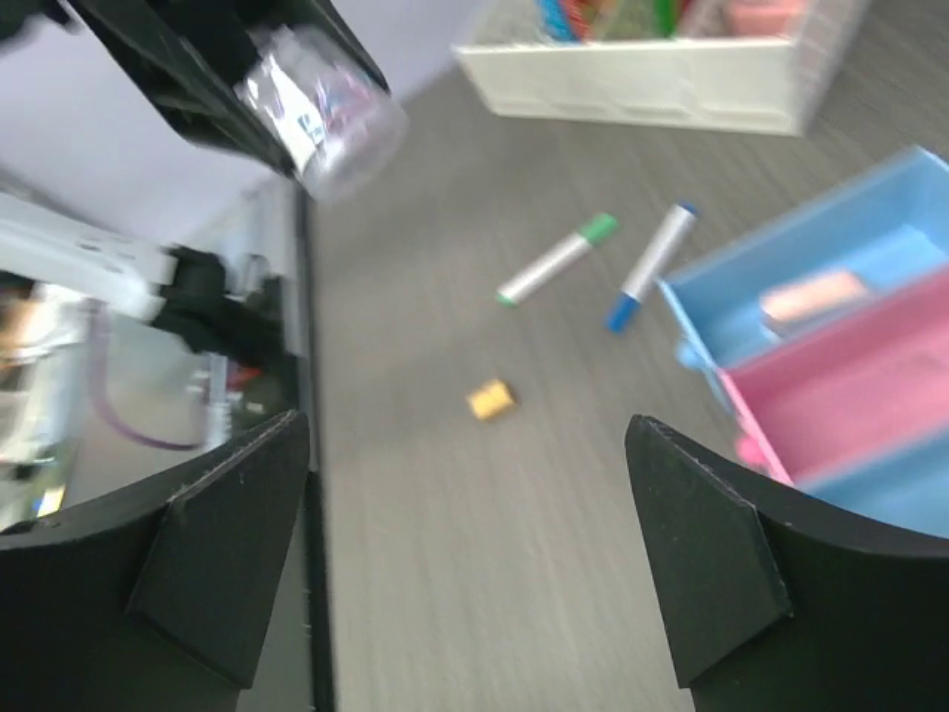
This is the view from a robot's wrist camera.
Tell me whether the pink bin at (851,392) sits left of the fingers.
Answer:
no
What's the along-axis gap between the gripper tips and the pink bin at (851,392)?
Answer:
about 13.4 cm
